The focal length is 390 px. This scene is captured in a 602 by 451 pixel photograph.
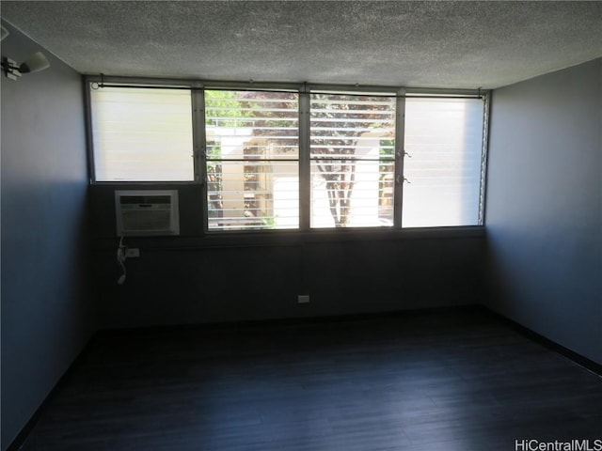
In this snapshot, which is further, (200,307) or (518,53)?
(200,307)

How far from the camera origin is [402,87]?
12.8ft

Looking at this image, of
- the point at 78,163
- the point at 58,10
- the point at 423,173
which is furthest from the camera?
the point at 423,173

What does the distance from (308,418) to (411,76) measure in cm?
290

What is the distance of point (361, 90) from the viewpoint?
381 cm

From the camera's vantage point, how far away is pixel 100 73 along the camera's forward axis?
337 cm

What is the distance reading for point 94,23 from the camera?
221cm

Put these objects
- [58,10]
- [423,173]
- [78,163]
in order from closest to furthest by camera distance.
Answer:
[58,10] < [78,163] < [423,173]

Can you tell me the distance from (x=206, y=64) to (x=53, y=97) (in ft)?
3.63

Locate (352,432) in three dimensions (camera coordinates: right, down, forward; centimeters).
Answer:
(30, 122, 231)

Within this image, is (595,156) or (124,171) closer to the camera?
(595,156)

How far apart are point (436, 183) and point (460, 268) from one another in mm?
954

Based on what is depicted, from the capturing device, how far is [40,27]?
2.25m

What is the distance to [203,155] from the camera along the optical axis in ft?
11.9

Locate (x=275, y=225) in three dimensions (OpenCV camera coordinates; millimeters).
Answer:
(-255, 5, 3863)

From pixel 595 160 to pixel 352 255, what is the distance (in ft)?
7.01

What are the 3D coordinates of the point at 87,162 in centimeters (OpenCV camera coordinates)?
(-188, -56, 344)

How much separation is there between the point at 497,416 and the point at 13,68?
3.48 m

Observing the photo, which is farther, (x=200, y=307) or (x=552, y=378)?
(x=200, y=307)

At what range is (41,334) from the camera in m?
2.53

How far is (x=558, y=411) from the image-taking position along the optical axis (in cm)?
249

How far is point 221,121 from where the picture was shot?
12.0 feet

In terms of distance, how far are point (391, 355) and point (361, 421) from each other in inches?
38.0
